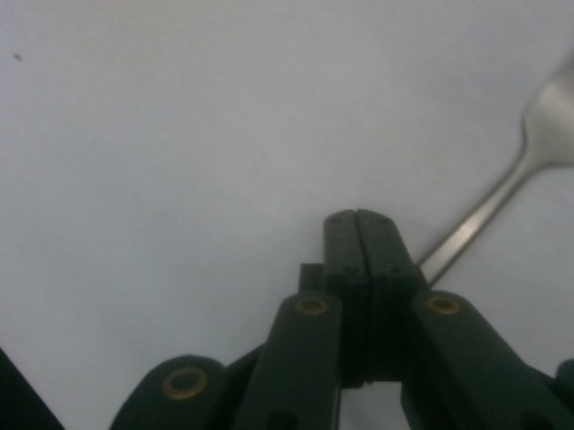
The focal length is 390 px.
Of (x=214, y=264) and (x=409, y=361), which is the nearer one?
(x=409, y=361)

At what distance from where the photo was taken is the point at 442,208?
10.8 centimetres

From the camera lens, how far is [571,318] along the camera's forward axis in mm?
100

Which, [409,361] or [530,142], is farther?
[530,142]

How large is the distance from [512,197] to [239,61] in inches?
3.55

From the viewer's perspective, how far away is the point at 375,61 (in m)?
0.115

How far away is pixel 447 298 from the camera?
7.1 centimetres

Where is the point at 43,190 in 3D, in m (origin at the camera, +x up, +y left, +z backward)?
(0.007, 0.074, -0.126)

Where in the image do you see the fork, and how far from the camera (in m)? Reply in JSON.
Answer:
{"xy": [558, 117], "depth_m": 0.105}

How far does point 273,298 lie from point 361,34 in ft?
0.272

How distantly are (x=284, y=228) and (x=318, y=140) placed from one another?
0.028 m

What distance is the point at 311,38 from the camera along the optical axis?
118 mm

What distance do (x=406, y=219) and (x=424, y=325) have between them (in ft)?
0.163

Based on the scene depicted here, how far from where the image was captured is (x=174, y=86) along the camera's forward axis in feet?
0.405

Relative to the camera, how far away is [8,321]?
124 millimetres

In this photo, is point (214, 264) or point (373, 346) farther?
point (214, 264)

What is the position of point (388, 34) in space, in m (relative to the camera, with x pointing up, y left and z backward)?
(0.054, -0.031, -0.115)

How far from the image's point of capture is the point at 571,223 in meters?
0.102
